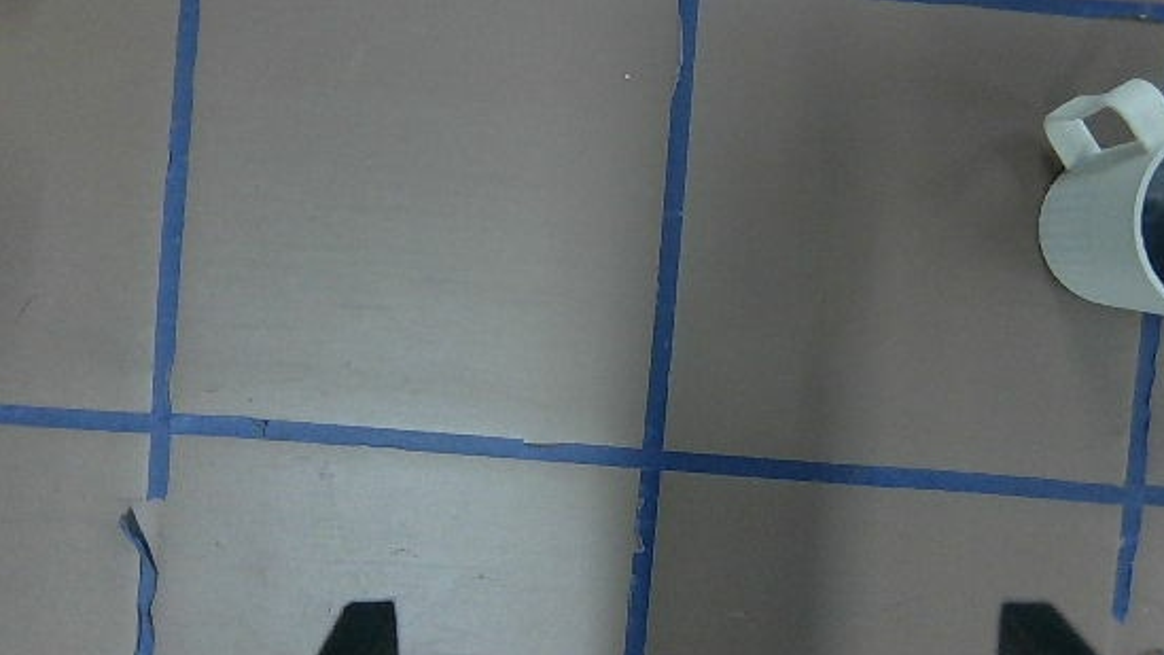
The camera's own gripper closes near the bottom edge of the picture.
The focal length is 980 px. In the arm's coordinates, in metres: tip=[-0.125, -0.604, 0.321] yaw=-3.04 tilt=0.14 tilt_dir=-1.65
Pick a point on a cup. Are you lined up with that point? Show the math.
Cup: at (1162, 219)
Where the gripper would land: (629, 404)
Error right in the picture ≈ 0.264 m
Error up in the picture ≈ 0.087 m
Picture right, in the arm's axes = (cos(yaw), sin(yaw)) = (cos(-3.04), sin(-3.04)) = (-0.995, -0.101)
Picture up, in the arm's axes = (-sin(yaw), cos(yaw)) = (0.101, -0.995)
Move = error right · picture right + error up · picture up = 0.264 · (-0.995, -0.101) + 0.087 · (0.101, -0.995) = (-0.254, -0.113) m
Goal = tip + move = (-0.125, -0.604) + (-0.254, -0.113) = (-0.379, -0.717) m
Distance to move = √((-0.254)² + (-0.113)²) = 0.278 m
Lined up (within 0.02 m)? 0.278 ≥ 0.02, so no
